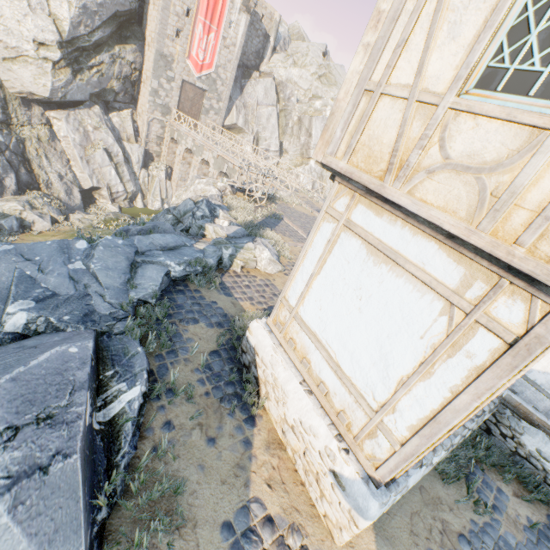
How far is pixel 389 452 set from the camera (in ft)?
11.0

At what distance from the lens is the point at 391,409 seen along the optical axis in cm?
335

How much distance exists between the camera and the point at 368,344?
11.9ft

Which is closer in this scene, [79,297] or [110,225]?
[79,297]

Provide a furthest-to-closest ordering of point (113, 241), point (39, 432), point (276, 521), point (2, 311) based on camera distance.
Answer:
point (113, 241)
point (2, 311)
point (276, 521)
point (39, 432)

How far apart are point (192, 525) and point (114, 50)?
32667 mm

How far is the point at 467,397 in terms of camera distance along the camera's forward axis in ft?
8.80

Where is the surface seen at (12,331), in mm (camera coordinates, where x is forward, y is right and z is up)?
(4148, -3960, -849)

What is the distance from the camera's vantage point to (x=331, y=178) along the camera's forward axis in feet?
15.0

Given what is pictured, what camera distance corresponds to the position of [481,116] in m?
2.49

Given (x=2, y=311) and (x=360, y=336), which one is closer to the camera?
(x=360, y=336)

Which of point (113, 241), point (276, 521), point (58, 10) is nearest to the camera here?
point (276, 521)

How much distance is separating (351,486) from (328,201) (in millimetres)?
3847

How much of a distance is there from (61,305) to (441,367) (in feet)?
18.7

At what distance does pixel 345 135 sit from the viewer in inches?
146

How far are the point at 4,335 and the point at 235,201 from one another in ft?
35.2

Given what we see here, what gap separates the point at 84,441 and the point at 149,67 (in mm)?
32551

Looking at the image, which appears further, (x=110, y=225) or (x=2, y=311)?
(x=110, y=225)

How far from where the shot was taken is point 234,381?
5180 mm

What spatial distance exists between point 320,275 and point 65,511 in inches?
148

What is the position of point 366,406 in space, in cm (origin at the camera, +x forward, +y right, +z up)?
(358, 119, -171)

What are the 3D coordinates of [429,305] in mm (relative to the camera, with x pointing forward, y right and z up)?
(3018, 1693, -335)

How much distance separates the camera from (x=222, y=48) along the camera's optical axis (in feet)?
93.5
